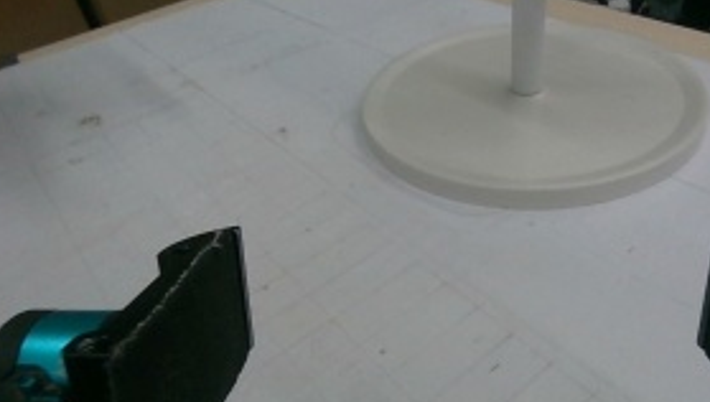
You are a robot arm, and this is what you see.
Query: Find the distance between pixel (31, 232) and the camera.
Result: Roughly 12.9 in
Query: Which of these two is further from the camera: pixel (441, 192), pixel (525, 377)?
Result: Pixel (441, 192)
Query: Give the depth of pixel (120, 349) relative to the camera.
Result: Roughly 2.6 in
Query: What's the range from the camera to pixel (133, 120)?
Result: Roughly 16.5 in
